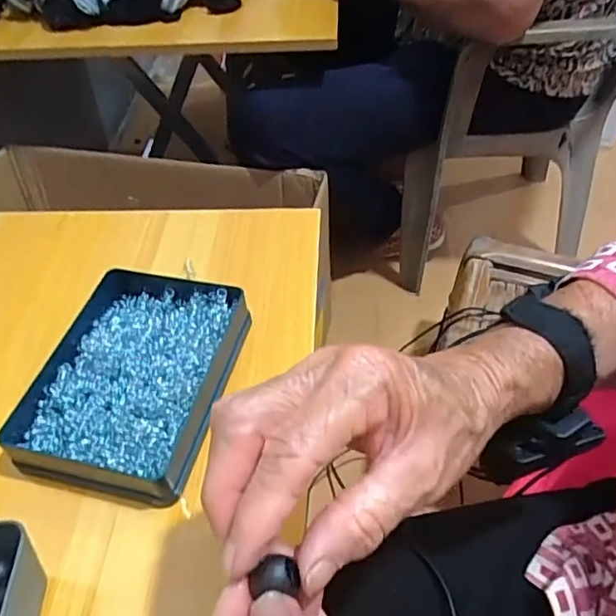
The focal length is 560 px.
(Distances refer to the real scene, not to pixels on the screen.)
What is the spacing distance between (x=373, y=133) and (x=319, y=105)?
116mm

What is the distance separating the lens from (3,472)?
342mm

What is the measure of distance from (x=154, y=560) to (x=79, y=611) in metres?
0.042

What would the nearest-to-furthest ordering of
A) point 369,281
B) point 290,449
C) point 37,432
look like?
1. point 290,449
2. point 37,432
3. point 369,281

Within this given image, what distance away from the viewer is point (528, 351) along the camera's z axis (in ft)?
0.914

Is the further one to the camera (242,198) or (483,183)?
(483,183)

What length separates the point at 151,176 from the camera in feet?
2.862

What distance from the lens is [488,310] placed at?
73.5 centimetres

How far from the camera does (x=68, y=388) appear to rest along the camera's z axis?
1.173 ft

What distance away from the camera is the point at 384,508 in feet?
0.680

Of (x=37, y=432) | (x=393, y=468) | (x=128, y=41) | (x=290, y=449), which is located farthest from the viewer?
(x=128, y=41)

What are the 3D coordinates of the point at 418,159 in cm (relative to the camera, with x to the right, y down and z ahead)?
(18.2, -24.5, 93.1)

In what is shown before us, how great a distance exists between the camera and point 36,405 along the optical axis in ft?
1.150

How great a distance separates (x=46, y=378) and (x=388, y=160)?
0.719 m

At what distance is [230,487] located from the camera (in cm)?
20.4

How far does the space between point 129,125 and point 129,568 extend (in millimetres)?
1394

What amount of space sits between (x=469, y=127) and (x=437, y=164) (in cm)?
7.5

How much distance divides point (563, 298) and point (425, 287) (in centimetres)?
77.1

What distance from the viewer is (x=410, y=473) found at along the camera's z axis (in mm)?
213

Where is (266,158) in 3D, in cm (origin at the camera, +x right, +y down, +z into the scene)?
(-6.1, -21.9, 82.1)

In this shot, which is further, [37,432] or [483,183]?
[483,183]

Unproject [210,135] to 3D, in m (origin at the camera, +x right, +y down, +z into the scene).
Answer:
(-0.297, -0.524, 1.710)
